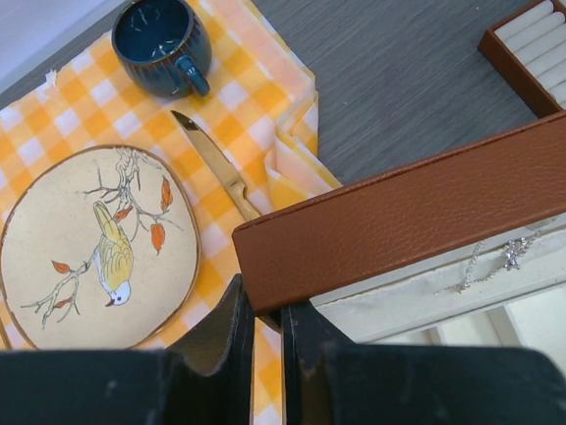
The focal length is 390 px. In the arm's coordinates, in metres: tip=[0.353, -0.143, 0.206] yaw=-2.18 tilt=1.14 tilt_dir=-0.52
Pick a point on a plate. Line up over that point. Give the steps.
Plate: pixel (100, 248)
Where the gripper would land: (266, 285)
Gap right in the picture ≈ -0.195 m
Gap up in the picture ≈ 0.061 m
Picture right, in the arm's axes = (cos(yaw), sin(yaw)) = (cos(-2.18), sin(-2.18)) = (-0.572, -0.820)
Picture up, in the arm's axes = (-sin(yaw), cos(yaw)) = (0.820, -0.572)
Move = gap right · picture right + gap up · picture up = -0.195 · (-0.572, -0.820) + 0.061 · (0.820, -0.572) = (0.162, 0.125) m
New position = tip + move = (0.353, -0.143) + (0.162, 0.125) = (0.515, -0.018) m
Length of the move = √(0.162² + 0.125²) = 0.205 m
Lined up before moving (within 0.02 m)? 0.205 ≥ 0.02, so no
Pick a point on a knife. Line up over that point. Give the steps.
Knife: pixel (220, 166)
Where the gripper would land: (266, 285)
Gap right in the picture ≈ -0.082 m
Gap up in the picture ≈ 0.138 m
Picture right, in the arm's axes = (cos(yaw), sin(yaw)) = (cos(-2.18), sin(-2.18)) = (-0.572, -0.820)
Picture up, in the arm's axes = (-sin(yaw), cos(yaw)) = (0.820, -0.572)
Move = gap right · picture right + gap up · picture up = -0.082 · (-0.572, -0.820) + 0.138 · (0.820, -0.572) = (0.160, -0.012) m
New position = tip + move = (0.353, -0.143) + (0.160, -0.012) = (0.513, -0.155) m
Length of the move = √(0.160² + (-0.012)²) = 0.160 m
Lined up before moving (within 0.02 m)? 0.160 ≥ 0.02, so no
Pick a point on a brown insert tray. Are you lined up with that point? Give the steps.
Brown insert tray: pixel (508, 66)
Where the gripper would land: (266, 285)
Gap right in the picture ≈ 0.179 m
Gap up in the picture ≈ 0.208 m
Picture right, in the arm's axes = (cos(yaw), sin(yaw)) = (cos(-2.18), sin(-2.18)) = (-0.572, -0.820)
Picture up, in the arm's axes = (-sin(yaw), cos(yaw)) = (0.820, -0.572)
Move = gap right · picture right + gap up · picture up = 0.179 · (-0.572, -0.820) + 0.208 · (0.820, -0.572) = (0.068, -0.266) m
New position = tip + move = (0.353, -0.143) + (0.068, -0.266) = (0.421, -0.409) m
Length of the move = √(0.068² + (-0.266)²) = 0.275 m
Lined up (within 0.02 m)? 0.275 ≥ 0.02, so no
